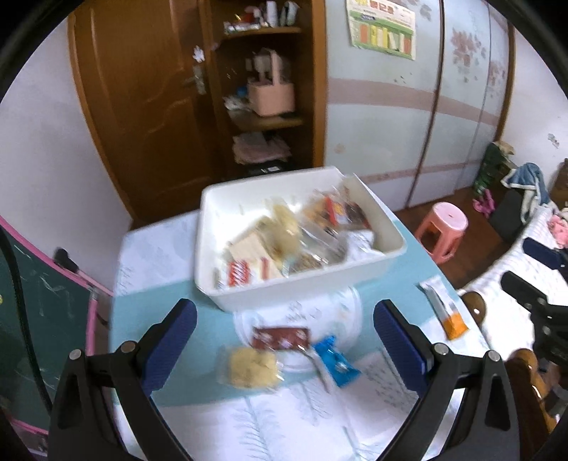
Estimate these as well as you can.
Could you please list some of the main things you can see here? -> I can see a table with a white bin and several small packets, a pink stool, a wooden door and some shelves.
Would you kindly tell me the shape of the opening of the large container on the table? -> Its opening is roughly rectangular with rounded corners.
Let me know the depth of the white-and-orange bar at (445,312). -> It's 28.3 cm away.
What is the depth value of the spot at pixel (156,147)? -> Looks like 118.4 cm.
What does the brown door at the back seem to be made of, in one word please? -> Wood
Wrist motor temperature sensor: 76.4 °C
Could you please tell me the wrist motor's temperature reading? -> The wrist motor's temperature reading is 76.4 °C.
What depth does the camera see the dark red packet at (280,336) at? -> 29.3 cm, roughly.
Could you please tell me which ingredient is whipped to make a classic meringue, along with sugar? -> Egg whites
